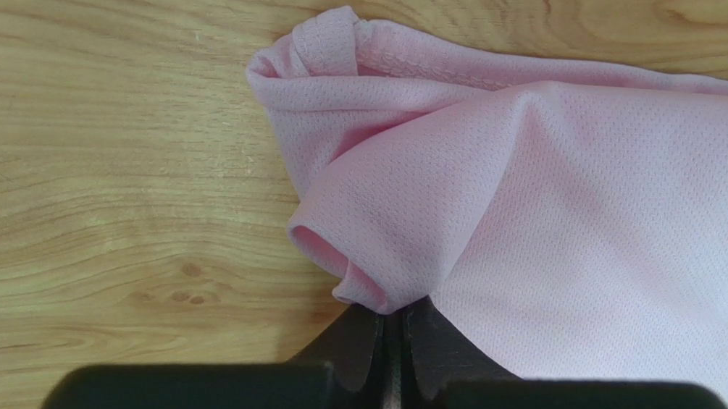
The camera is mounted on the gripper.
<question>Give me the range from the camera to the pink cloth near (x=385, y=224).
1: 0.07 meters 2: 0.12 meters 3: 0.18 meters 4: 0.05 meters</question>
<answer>2: 0.12 meters</answer>
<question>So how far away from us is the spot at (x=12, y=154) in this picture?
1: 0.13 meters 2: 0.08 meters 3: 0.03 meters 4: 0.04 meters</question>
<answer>1: 0.13 meters</answer>
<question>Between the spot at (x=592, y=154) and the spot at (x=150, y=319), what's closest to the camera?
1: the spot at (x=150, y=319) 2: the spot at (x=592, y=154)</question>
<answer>2: the spot at (x=592, y=154)</answer>
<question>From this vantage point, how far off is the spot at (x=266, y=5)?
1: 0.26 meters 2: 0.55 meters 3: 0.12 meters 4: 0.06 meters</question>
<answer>3: 0.12 meters</answer>
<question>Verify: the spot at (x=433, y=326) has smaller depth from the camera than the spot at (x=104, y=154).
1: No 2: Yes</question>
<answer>2: Yes</answer>
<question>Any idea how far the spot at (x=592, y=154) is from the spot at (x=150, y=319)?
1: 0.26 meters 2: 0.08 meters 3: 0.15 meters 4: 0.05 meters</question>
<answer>3: 0.15 meters</answer>
